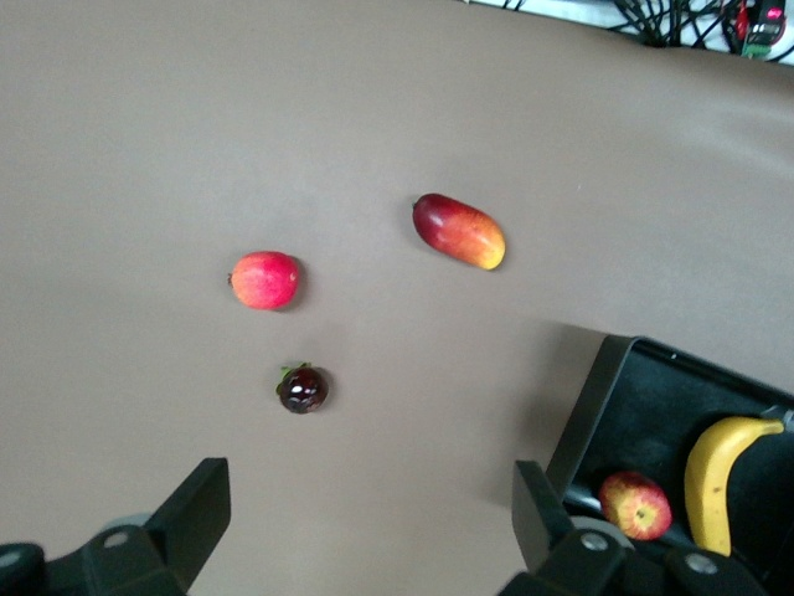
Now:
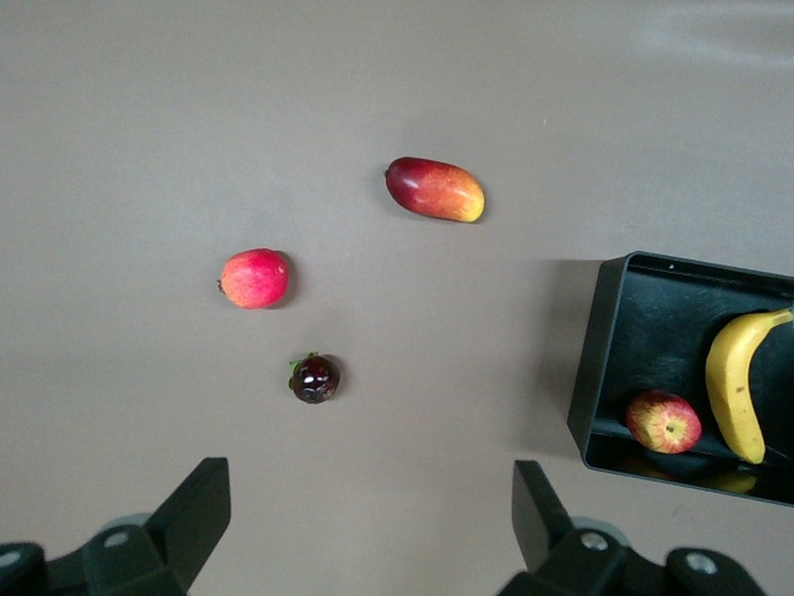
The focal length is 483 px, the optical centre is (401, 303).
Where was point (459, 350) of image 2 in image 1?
[450, 391]
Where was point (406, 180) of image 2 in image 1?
[432, 216]
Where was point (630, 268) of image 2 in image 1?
[634, 348]
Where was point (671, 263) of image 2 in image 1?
[674, 353]
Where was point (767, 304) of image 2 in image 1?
[760, 410]
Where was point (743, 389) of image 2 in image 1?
[720, 490]
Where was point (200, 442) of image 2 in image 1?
[177, 426]
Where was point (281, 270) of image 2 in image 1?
[292, 277]
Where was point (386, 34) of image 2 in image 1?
[443, 70]
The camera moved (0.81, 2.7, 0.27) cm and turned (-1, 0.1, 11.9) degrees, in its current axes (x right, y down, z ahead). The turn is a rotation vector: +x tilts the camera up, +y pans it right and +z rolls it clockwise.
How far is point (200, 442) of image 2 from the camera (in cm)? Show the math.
Same point in image 1: (177, 426)
Lens distortion: small
Corrected for the turn = (177, 426) rotated by (1, -0.1, -11.9) degrees = (206, 461)
Disparity in y = 461 - 442 = 19 px
Pixels from centre = 461 - 303 = 158 px
Depth = (focal length * move down - pixels from centre * move ahead) / disparity = (483 * 2.7 - 158 * 0.27) / 19 = (1304.1 - 42.66) / 19 = 1261.44 / 19 = 66.4 cm
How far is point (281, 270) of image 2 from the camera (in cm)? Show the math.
Same point in image 1: (292, 277)
Lens distortion: small
Corrected for the turn = (292, 277) rotated by (1, -0.1, -11.9) degrees = (287, 292)
Disparity in y = 292 - 270 = 22 px
Pixels from centre = 292 - 303 = -11 px
Depth = (focal length * move down - pixels from centre * move ahead) / disparity = (483 * 2.7 - (-11) * 0.27) / 22 = (1304.1 - (-2.97)) / 22 = 1307.07 / 22 = 59.4 cm
